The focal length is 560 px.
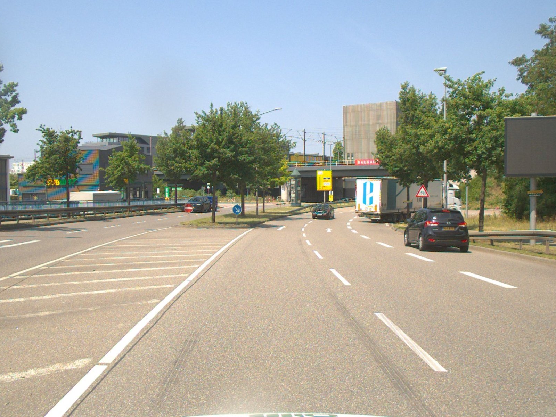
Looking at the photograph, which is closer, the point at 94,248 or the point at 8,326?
the point at 8,326

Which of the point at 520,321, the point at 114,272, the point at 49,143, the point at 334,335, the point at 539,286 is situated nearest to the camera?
the point at 334,335

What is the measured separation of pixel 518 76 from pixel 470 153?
19.6 meters

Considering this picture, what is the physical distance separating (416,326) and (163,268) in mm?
7568

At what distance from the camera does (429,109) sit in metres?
35.2

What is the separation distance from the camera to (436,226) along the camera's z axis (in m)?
20.6

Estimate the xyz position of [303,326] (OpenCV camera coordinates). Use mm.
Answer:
(323, 1458, 7269)

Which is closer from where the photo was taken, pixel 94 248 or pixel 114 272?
pixel 114 272

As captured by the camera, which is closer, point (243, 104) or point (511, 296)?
point (511, 296)

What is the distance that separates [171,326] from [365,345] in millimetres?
2443

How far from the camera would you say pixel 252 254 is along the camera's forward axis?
17818 millimetres

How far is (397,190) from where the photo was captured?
5273 centimetres

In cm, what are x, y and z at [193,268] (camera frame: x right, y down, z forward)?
(-207, 139, 1367)

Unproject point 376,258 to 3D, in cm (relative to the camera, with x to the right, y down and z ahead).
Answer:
(309, 150, 1780)

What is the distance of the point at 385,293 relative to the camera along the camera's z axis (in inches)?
412

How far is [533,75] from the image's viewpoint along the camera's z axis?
124 ft

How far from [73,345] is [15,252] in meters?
11.8

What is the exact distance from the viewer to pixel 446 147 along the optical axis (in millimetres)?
27614

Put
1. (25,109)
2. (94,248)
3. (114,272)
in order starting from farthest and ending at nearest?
(25,109) → (94,248) → (114,272)

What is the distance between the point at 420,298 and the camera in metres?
9.80

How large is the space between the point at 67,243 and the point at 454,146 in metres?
18.5

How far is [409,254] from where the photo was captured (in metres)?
19.1

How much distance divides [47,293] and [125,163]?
137 feet
